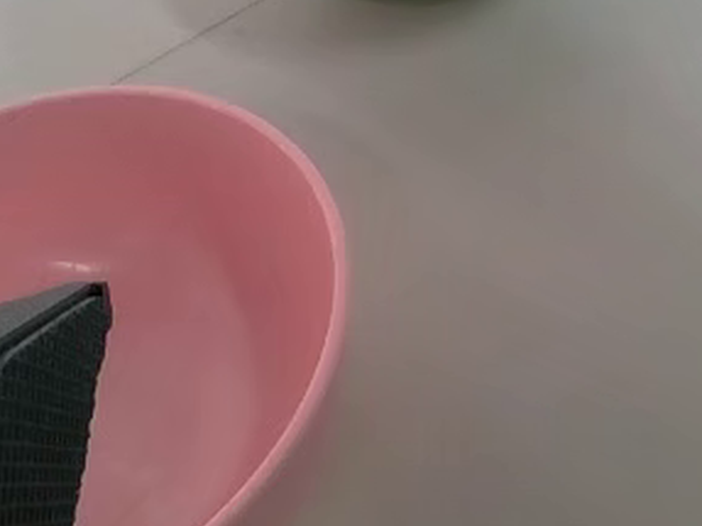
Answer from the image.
The spot at pixel (194, 314): less than 530 mm from camera? Return a boolean.
True
how much further is the spot at pixel (465, 370) than the spot at pixel (64, 441) from the cam
Use millimetres.
133
Identify the one closer to the camera: the spot at pixel (125, 500) or the spot at pixel (23, 206).
spot at pixel (125, 500)
